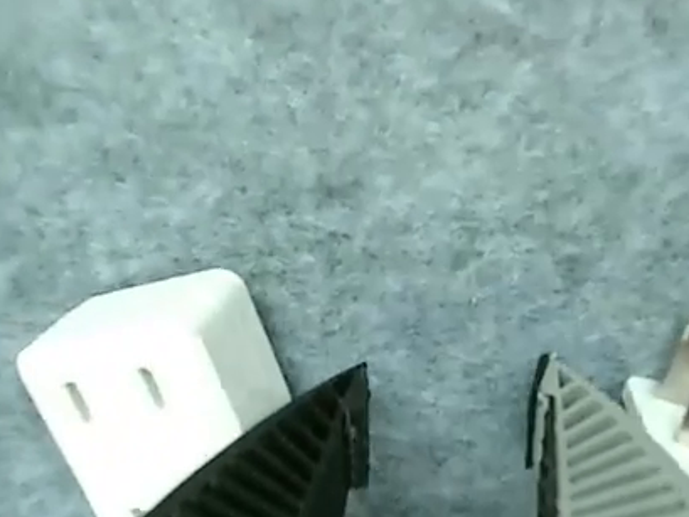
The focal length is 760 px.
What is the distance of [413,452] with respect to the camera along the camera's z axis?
0.130 meters

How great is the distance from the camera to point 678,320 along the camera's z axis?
118 millimetres

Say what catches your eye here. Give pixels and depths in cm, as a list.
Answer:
- white outlet block (154,384): 11.1 cm

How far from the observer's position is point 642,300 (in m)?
0.117

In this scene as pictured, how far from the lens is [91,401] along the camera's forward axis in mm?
112

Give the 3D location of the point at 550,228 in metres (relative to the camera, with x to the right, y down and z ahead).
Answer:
(0.032, -0.005, 0.115)

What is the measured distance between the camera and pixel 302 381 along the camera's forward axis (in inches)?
5.01

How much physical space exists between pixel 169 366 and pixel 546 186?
0.061m

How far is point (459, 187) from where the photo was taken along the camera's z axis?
114 mm

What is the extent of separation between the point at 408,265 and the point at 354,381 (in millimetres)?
21

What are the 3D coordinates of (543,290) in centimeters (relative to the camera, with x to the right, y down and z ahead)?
(3.2, 0.5, 11.8)

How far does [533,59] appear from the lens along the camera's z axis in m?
0.108

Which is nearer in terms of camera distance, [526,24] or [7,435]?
[526,24]

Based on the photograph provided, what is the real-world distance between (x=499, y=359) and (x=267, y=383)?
0.124 ft

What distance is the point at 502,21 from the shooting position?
107 millimetres

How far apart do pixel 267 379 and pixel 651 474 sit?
5.8 cm

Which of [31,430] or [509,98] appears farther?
[31,430]
